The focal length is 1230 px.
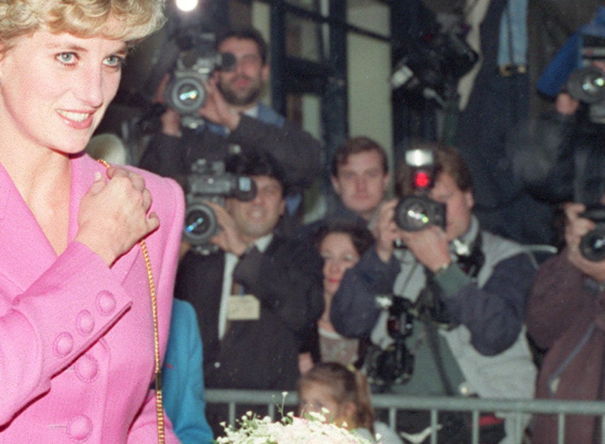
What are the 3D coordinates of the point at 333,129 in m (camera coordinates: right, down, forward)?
(0.16, -0.47, 6.30)

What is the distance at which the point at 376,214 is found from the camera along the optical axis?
15.9 feet

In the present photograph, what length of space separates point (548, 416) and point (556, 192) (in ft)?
3.85

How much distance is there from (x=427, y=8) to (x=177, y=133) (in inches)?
51.6

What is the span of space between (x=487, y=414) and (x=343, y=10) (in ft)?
8.92

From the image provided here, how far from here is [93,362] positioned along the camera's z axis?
5.94 feet

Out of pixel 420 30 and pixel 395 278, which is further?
pixel 420 30

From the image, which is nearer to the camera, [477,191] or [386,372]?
[386,372]

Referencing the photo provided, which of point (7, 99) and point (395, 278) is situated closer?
point (7, 99)

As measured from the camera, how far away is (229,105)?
510 centimetres

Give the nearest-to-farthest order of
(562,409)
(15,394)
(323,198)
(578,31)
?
(15,394)
(562,409)
(578,31)
(323,198)

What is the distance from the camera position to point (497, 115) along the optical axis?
5387 millimetres

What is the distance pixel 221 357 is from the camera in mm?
4711

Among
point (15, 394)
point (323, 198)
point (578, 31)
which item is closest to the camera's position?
point (15, 394)

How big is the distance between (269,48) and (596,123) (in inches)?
78.5

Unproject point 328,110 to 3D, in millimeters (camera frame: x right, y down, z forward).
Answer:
(134, -570, 6336)

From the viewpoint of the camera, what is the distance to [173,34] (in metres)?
5.26

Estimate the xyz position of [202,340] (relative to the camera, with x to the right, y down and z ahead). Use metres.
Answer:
(-0.39, 0.46, 4.77)

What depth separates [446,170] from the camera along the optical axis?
4.70 meters

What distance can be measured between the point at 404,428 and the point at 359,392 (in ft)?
0.85

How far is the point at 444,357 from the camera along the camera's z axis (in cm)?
443

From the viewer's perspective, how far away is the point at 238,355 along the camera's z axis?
4.69 meters

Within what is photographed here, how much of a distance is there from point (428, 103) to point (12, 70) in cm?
376
